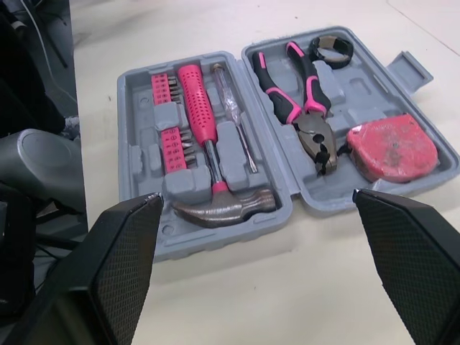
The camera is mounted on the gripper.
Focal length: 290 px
The pink-handled hammer near (209, 143) appears at a camera distance of nine inches.
The pink tape measure near (392, 147) has a width of two inches.
Of the grey tool case near (373, 94) and the black tape roll near (331, 49), the lower depth value goes to the grey tool case.
Of the two, the pink tape measure near (392, 147) and the pink-handled pliers near (315, 92), the one nearest the camera is the pink tape measure.
